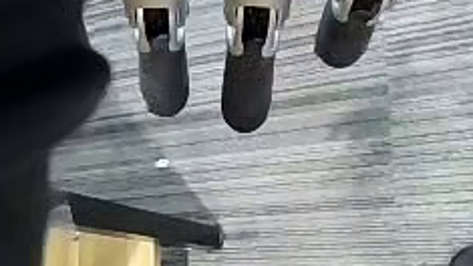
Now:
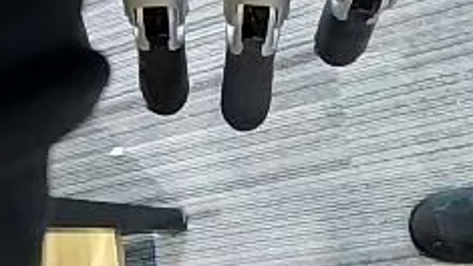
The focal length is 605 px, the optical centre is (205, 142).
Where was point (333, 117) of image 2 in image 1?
[381, 155]
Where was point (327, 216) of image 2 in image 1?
[365, 252]
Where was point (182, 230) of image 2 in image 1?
[217, 248]
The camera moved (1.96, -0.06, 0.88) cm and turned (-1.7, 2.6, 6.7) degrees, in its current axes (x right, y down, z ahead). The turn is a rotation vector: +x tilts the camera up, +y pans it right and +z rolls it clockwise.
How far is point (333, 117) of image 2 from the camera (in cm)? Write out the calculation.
Match in image 1: (381, 155)
Lens distortion: small
Corrected for the turn = (381, 155) rotated by (1.7, -2.6, -6.7) degrees = (351, 118)
Disparity in x = 351 - 333 = 18 px
Pixels from centre = 351 - 205 = 146 px
Depth = (focal length * move right - pixels from centre * move ahead) / disparity = (605 * 1.96 - 146 * 0.88) / 18 = (1185.8 - 128.48) / 18 = 1057.32 / 18 = 58.7 cm
